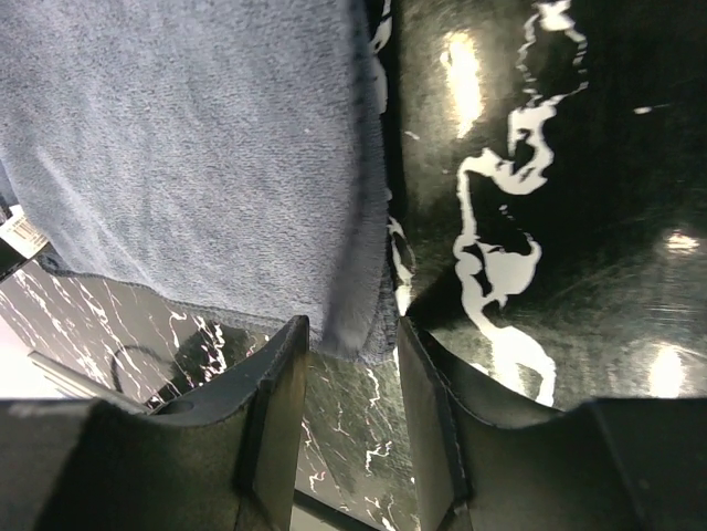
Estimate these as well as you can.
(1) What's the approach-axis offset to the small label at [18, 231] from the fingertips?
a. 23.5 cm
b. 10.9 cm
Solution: b
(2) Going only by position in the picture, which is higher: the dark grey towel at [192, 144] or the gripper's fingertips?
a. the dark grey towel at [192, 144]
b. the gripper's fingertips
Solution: a
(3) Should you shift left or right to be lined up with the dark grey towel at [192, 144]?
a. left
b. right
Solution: a
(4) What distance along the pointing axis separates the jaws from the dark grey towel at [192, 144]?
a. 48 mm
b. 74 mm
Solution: a
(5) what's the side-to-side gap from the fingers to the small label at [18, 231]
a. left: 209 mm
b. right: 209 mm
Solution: a
